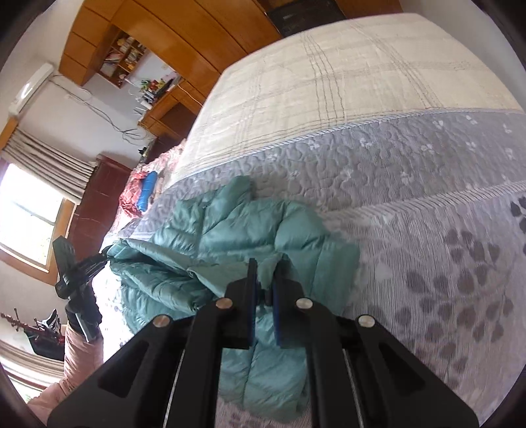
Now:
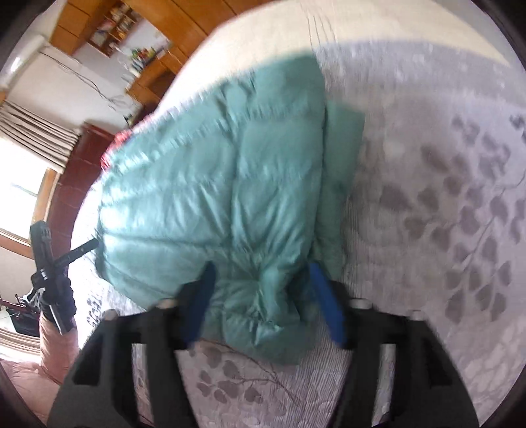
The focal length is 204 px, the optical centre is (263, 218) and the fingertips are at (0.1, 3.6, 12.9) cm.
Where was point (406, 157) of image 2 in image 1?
[392, 281]
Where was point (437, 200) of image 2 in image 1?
[410, 317]
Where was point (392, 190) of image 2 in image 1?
[374, 311]
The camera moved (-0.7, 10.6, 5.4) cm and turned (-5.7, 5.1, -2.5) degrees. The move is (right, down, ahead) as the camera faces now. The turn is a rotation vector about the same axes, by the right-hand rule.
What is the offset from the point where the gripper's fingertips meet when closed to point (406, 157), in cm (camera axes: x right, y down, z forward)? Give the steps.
In image 1: (392, 281)
Lens distortion: too large to triangulate
Depth ≈ 14.2 cm
Right of the camera ≈ 12.6 cm
Down from the camera ≈ -5.4 cm
From the fingertips = (right, down, depth) - fingertips = (12.6, -5.4, 14.2) - (0.1, 3.6, 12.9) = (12.5, -9.0, 1.3) cm
Between the fingers? no
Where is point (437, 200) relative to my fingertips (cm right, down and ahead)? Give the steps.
In image 1: (410, 317)
Lens distortion: too large to triangulate
Depth ≈ 11.6 cm
Right of the camera ≈ 13.6 cm
Down from the camera ≈ -1.5 cm
From the fingertips = (right, down, depth) - fingertips = (13.6, -1.5, 11.6) - (0.1, 3.6, 12.9) = (13.5, -5.1, -1.3) cm
Between the fingers? no
